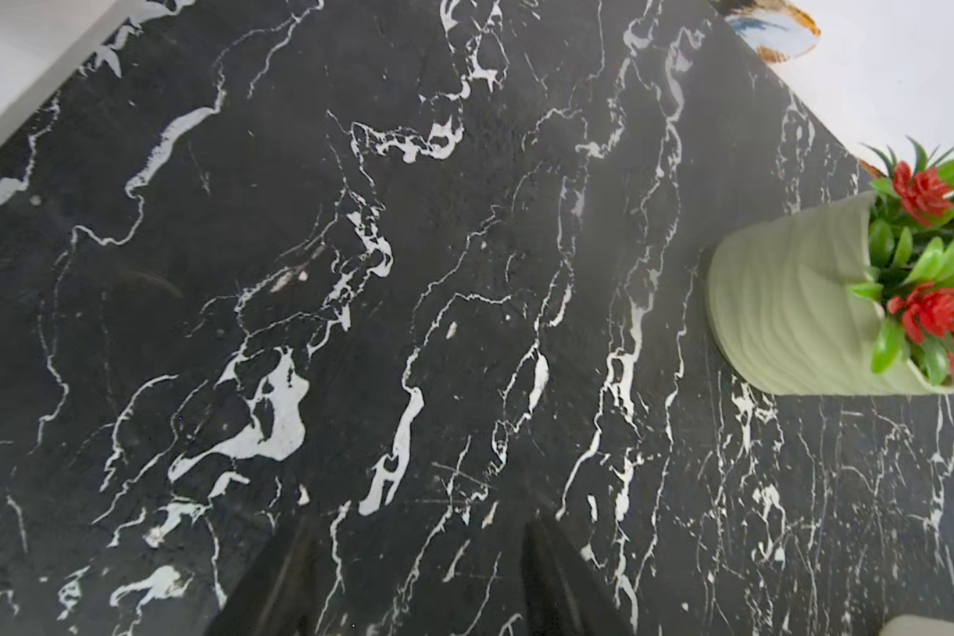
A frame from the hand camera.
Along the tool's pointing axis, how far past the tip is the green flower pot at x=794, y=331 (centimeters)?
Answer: About 16.6 cm, forward only.
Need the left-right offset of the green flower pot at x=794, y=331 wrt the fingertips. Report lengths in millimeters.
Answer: Around 195 mm to the right.
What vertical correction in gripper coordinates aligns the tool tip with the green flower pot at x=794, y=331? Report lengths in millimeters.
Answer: It's 75 mm down.
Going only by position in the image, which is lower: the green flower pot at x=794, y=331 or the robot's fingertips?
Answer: In the image, the robot's fingertips appear lower than the green flower pot at x=794, y=331.
